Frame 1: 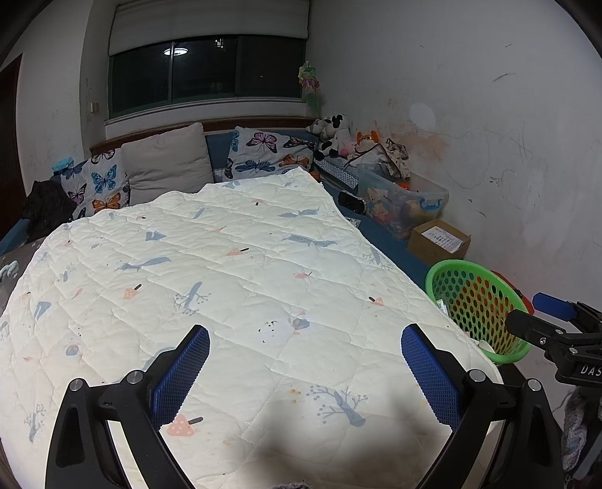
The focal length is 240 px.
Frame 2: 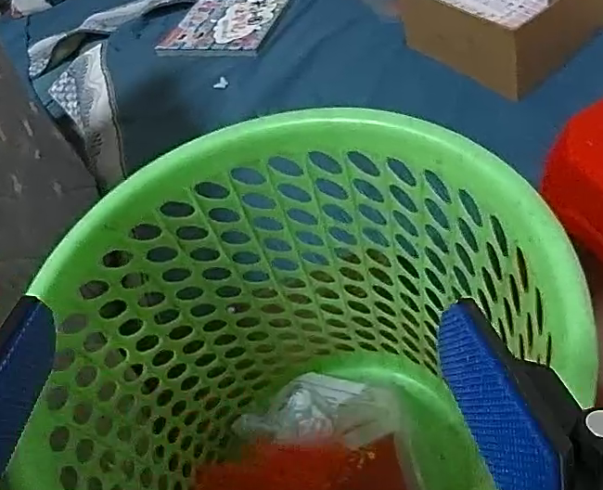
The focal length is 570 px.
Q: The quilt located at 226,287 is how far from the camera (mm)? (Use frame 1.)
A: Close to 308 mm.
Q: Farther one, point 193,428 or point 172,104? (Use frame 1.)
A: Point 172,104 is the farther one.
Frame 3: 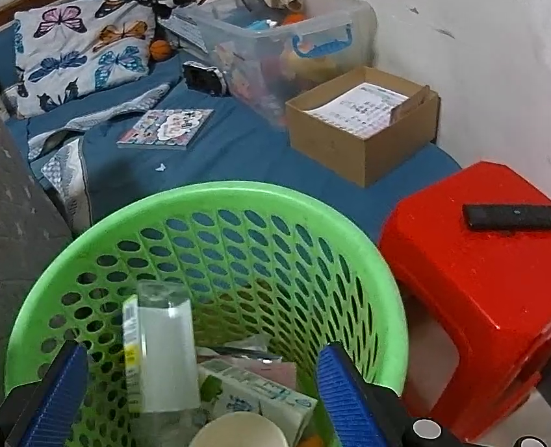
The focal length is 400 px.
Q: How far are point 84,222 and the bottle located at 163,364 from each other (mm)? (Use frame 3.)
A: About 571 mm.
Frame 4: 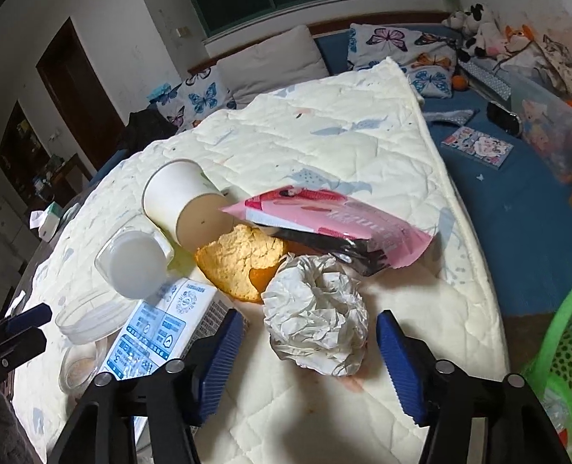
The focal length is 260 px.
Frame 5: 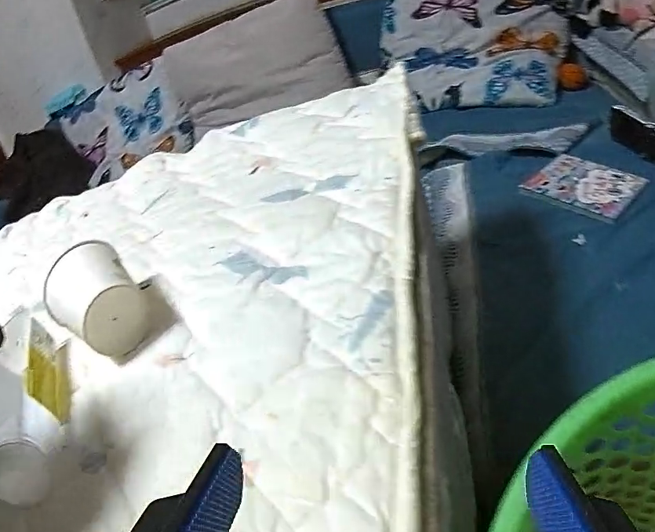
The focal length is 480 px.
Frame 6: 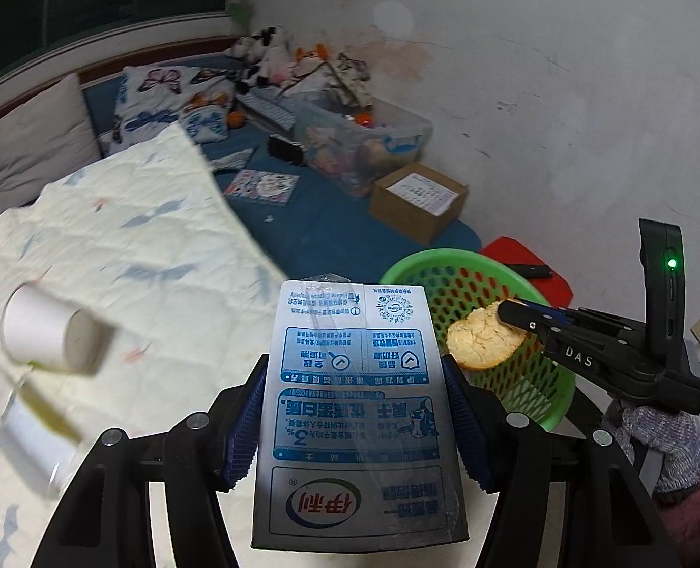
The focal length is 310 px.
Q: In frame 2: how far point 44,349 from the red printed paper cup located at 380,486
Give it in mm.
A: I'd say 291 mm.
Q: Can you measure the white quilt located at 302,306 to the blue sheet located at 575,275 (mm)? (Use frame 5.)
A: Best guess: 528 mm.
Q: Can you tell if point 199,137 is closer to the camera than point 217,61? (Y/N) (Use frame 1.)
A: Y
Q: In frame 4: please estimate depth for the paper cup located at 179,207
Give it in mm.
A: Approximately 185 mm.
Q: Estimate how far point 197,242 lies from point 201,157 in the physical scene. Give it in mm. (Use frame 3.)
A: My estimate is 530 mm.
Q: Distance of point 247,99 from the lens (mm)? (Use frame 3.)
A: 966 mm from the camera.
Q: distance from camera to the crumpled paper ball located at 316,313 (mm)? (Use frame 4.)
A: Estimated at 96 mm.
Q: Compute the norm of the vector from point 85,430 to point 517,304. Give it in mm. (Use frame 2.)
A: Estimated: 227 mm.
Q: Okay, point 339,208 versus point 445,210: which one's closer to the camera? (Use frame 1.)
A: Pretty sure it's point 445,210.
